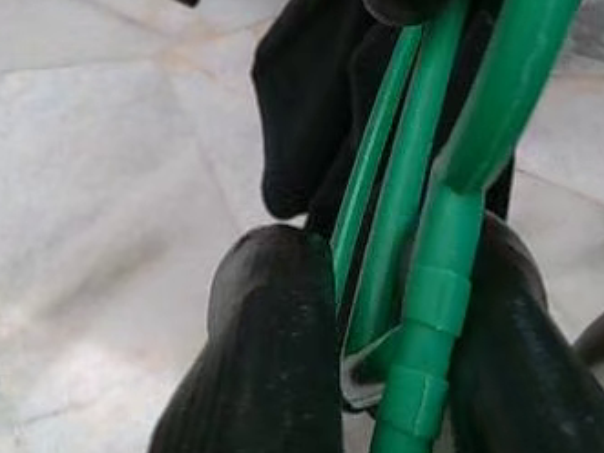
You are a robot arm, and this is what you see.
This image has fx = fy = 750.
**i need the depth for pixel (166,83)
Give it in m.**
Pixel (166,83) appears at a camera distance of 1.024 m.

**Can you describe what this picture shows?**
Long green plastic-looking pieces run between dark gripper fingers, with a black object behind them and a pale floor below.

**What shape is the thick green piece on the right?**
Long, rounded and tube-like

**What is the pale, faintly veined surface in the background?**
A tiled floor

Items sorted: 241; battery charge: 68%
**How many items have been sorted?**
241 items have been sorted.

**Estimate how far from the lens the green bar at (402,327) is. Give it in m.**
The distance from the camera to the green bar at (402,327) is 0.069 m.

